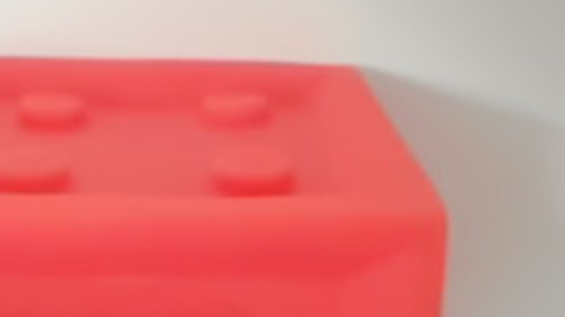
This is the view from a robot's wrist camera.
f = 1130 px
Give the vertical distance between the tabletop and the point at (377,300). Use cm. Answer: Its height is 5.0 cm.
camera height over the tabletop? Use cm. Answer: The camera is at 14.3 cm.
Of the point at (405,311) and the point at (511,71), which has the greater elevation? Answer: It's the point at (405,311).
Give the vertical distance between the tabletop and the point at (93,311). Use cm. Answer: It's 5.0 cm up.
